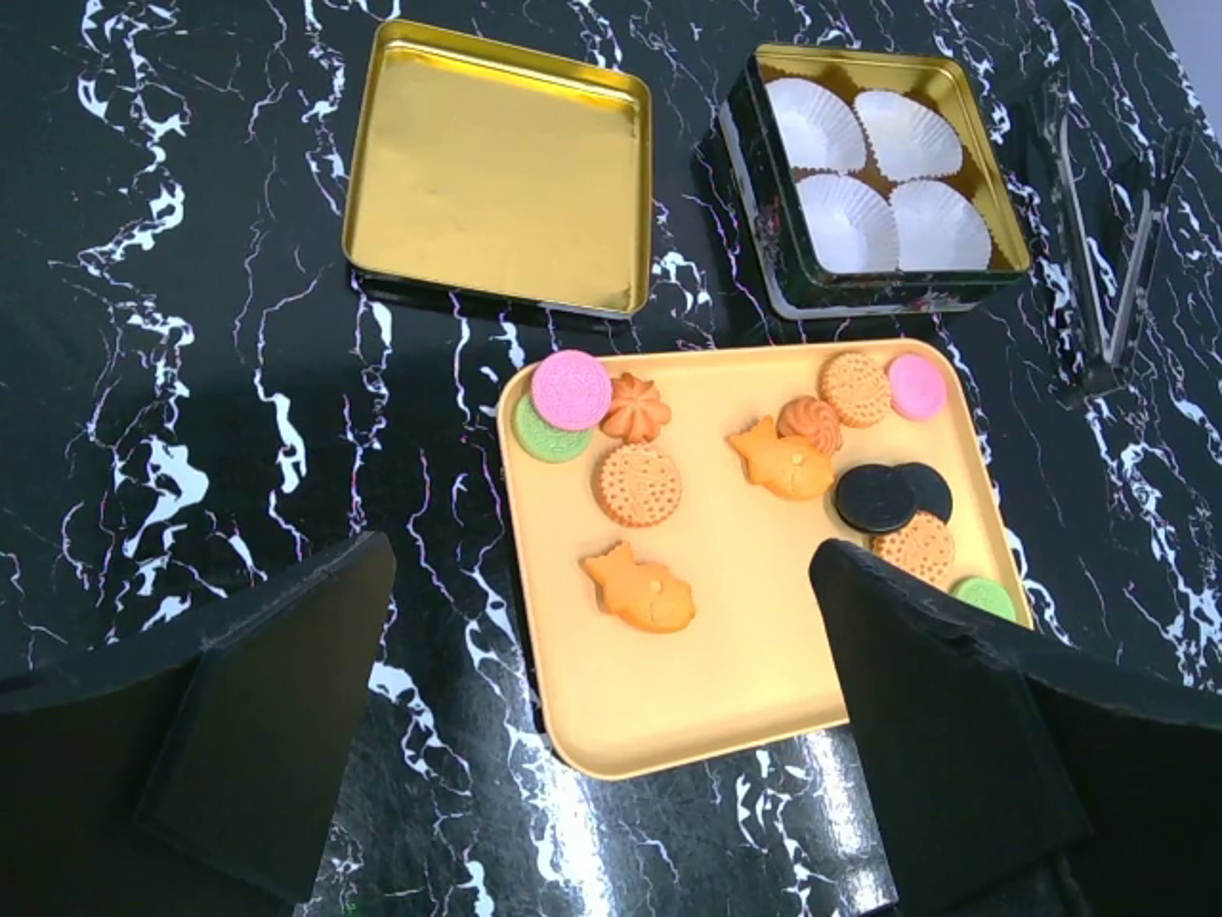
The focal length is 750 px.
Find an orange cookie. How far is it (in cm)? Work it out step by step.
Position in the image: (854, 386)
Endpoints: (832, 359), (882, 419)
Span in the image = √((882 - 832)² + (419 - 359)²) = 78 px
True span ≈ 4.9 cm
Distance from the camera = focal length · true span / span in the image = 750 · 4.9 / 78 = 47.1 cm
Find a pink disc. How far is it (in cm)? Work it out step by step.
Position in the image: (569, 383)
Endpoints: (570, 350), (570, 430)
Span in the image = 430 - 350 = 80 px
True span ≈ 4.4 cm
Distance from the camera = focal length · true span / span in the image = 750 · 4.4 / 80 = 41.3 cm
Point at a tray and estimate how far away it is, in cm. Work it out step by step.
Position in the image: (503, 153)
Endpoints: (355, 142), (649, 194)
Span in the image = √((649 - 355)² + (194 - 142)²) = 299 px
True span ≈ 17.9 cm
Distance from the camera = focal length · true span / span in the image = 750 · 17.9 / 299 = 44.9 cm
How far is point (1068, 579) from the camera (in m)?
0.49
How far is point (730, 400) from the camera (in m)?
0.45
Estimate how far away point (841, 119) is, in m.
0.51
